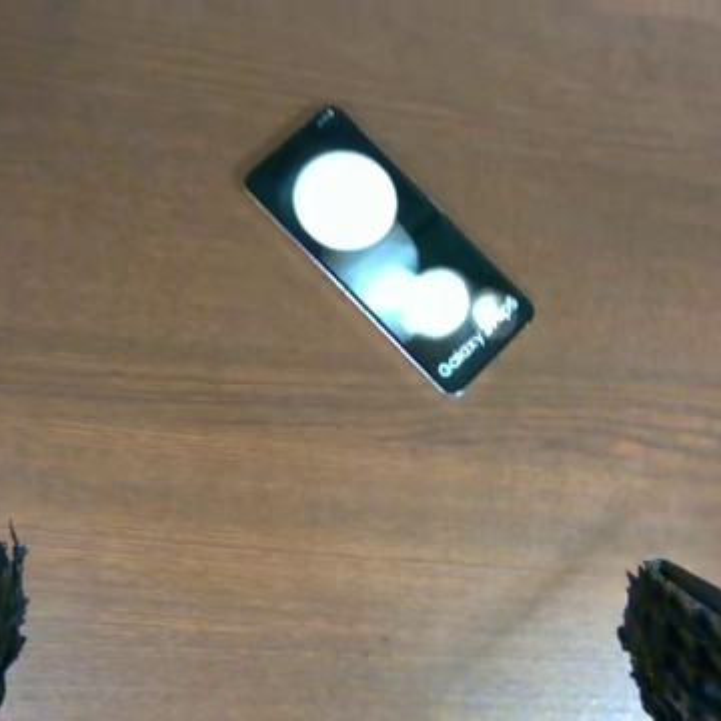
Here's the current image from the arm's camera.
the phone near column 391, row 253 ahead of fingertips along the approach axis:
27 cm
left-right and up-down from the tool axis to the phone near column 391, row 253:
3 cm to the right / 3 cm down
